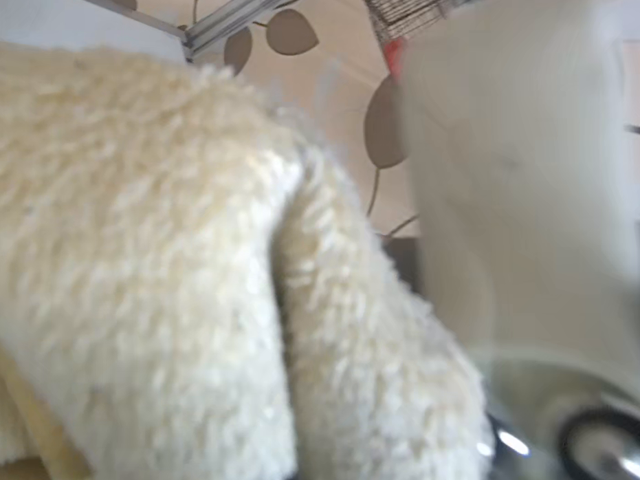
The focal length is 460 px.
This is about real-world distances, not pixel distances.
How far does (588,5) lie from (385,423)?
0.282 ft

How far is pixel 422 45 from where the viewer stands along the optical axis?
108mm

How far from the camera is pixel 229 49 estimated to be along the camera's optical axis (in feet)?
2.510

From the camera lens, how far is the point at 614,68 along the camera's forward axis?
10.2cm

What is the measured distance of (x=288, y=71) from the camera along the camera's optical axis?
2.401ft

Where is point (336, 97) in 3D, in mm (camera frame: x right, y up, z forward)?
(21, 207, 711)

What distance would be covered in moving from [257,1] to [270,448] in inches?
29.64

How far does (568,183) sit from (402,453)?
61 mm

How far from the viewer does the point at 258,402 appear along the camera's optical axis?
0.072 m

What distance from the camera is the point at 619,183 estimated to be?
0.343 feet

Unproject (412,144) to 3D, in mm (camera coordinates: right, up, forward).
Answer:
(20, 21, 112)

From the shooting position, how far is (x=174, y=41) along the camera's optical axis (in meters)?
0.691

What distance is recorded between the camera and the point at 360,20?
683 millimetres

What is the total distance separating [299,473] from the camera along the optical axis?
7.9 cm

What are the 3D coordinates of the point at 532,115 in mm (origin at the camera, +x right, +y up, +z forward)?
(42, 25, 102)
